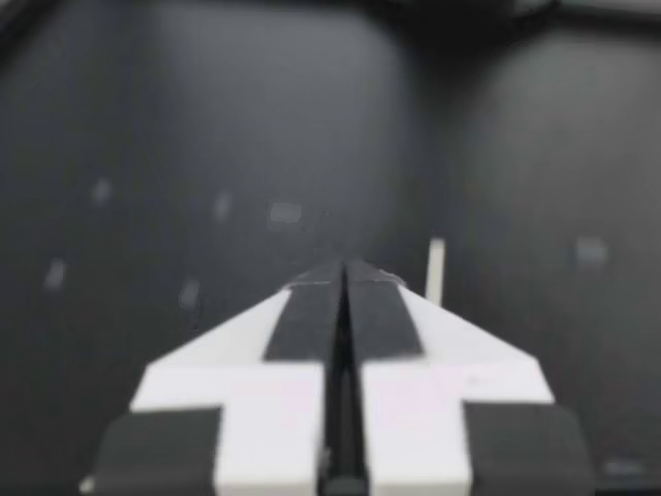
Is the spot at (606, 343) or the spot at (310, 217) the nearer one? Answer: the spot at (606, 343)
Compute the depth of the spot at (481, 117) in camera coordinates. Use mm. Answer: around 528 mm
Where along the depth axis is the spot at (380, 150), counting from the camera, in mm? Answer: around 499 mm
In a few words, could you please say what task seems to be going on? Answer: Possibly reaching for a pale stick
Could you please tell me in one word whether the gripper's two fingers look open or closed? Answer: Closed
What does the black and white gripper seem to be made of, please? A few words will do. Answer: Probably plastic
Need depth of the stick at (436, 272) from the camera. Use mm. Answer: around 423 mm
